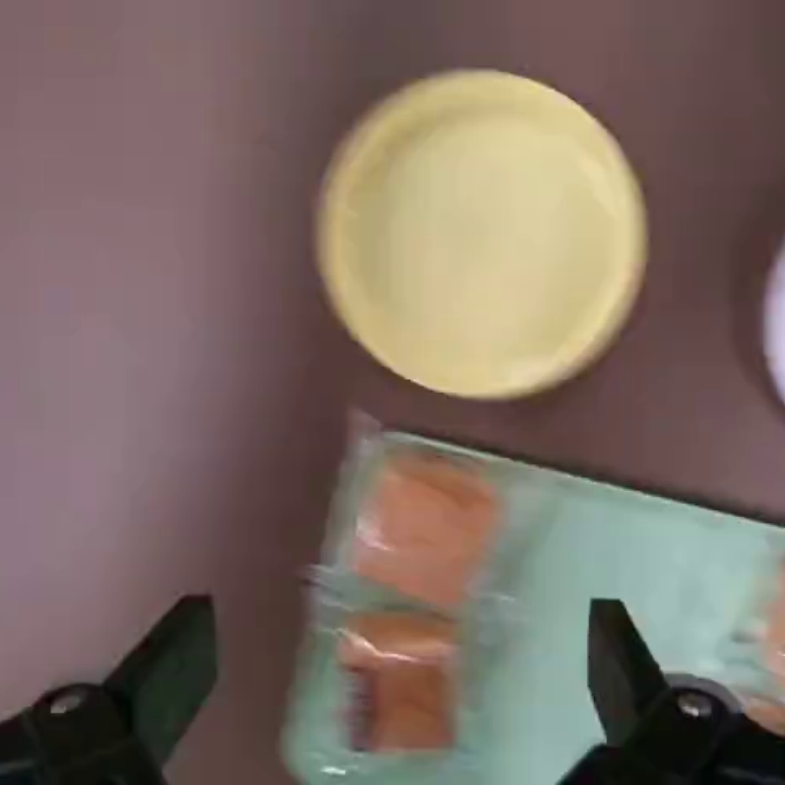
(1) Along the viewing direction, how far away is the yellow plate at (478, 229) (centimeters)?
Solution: The depth is 38.5 cm.
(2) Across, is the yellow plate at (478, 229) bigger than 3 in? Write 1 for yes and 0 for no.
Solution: 1
